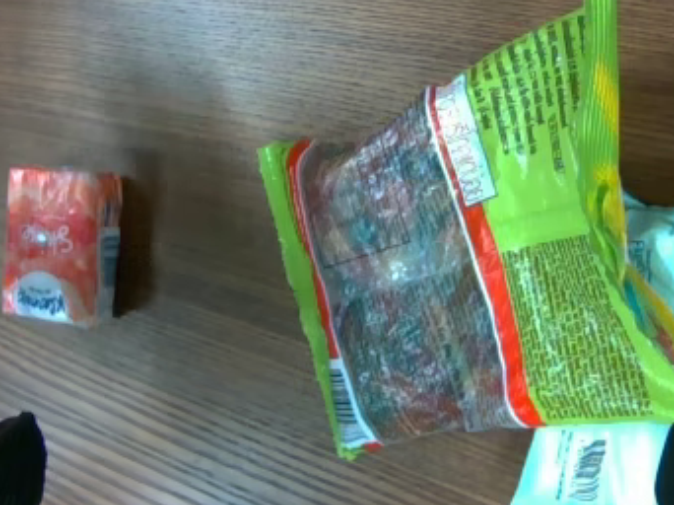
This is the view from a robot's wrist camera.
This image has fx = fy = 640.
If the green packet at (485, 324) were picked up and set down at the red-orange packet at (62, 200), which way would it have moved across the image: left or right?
left
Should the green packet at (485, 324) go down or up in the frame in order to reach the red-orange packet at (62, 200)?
up
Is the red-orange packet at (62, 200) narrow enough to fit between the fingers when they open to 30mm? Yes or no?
no
